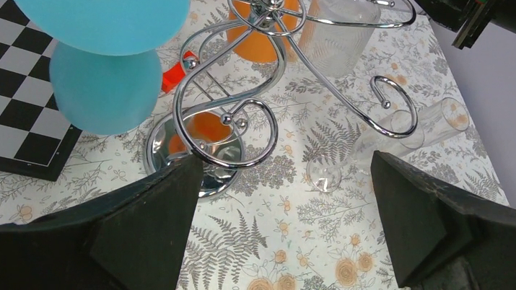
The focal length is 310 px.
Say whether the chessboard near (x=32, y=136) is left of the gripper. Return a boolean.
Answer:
True
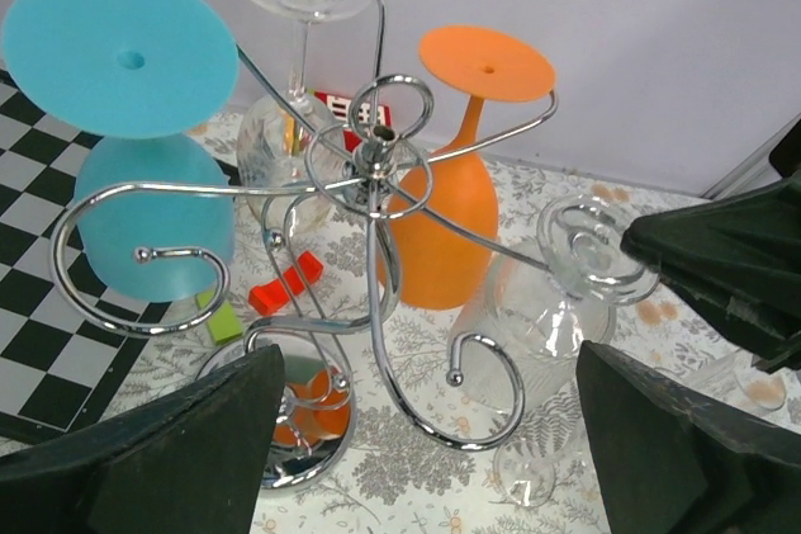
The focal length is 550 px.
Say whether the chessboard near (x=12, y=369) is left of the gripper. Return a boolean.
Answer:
True
